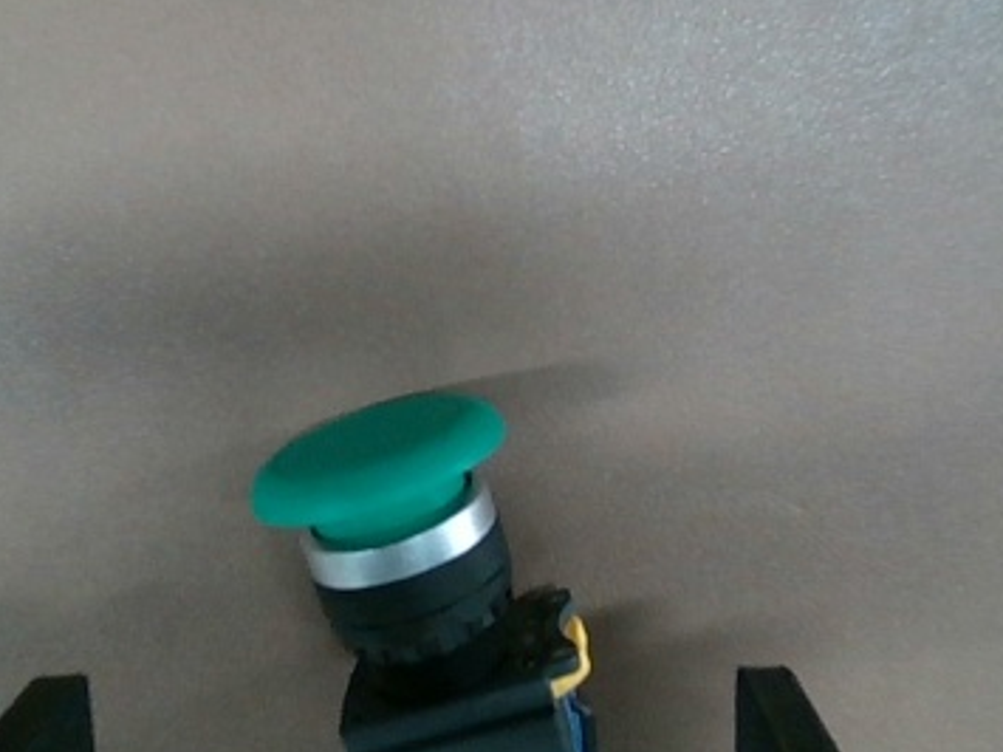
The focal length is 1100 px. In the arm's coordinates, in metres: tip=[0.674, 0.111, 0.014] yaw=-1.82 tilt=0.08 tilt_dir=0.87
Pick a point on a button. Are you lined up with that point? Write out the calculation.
Button: pixel (439, 716)
Going straight down, the gripper lands at: (415, 688)
Offset right in the image ≈ 0.004 m
Offset up in the image ≈ -0.004 m
Image right, in the arm's axes = (cos(yaw), sin(yaw)) = (cos(-1.82), sin(-1.82)) = (-0.247, -0.969)
Image up, in the arm's axes = (-sin(yaw), cos(yaw)) = (0.969, -0.247)
Move = offset right × image right + offset up × image up = 0.004 × (-0.247, -0.969) + (-0.004) × (0.969, -0.247) = (-0.005, -0.003) m
New position = tip + move = (0.674, 0.111) + (-0.005, -0.003) = (0.669, 0.108) m
Length of the move = √((-0.005)² + (-0.003)²) = 0.006 m
Lined up (within 0.02 m)? 0.006 < 0.02, so yes
